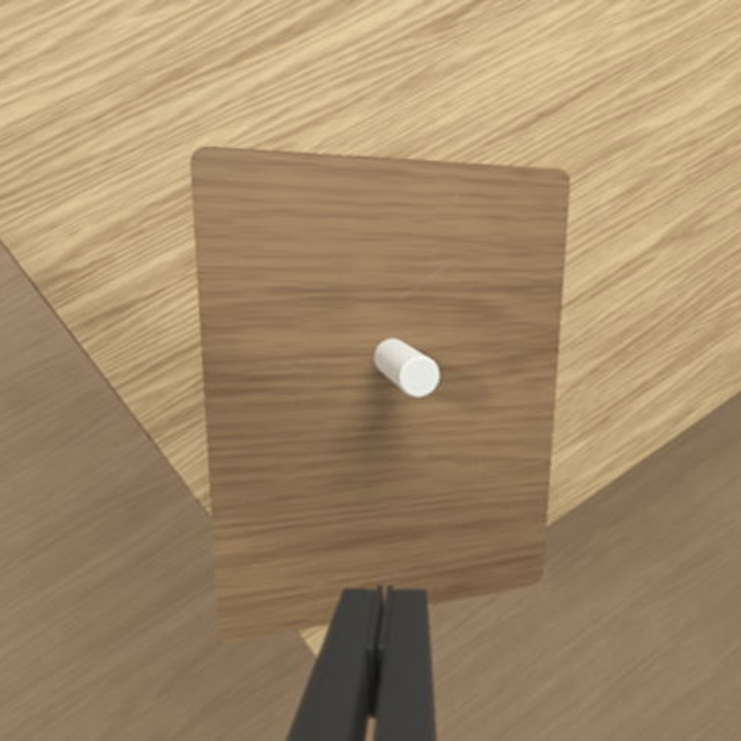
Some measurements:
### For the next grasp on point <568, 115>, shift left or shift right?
right

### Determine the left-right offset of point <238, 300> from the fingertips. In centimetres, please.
left: 12.3 cm

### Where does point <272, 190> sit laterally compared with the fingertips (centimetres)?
left: 10.0 cm

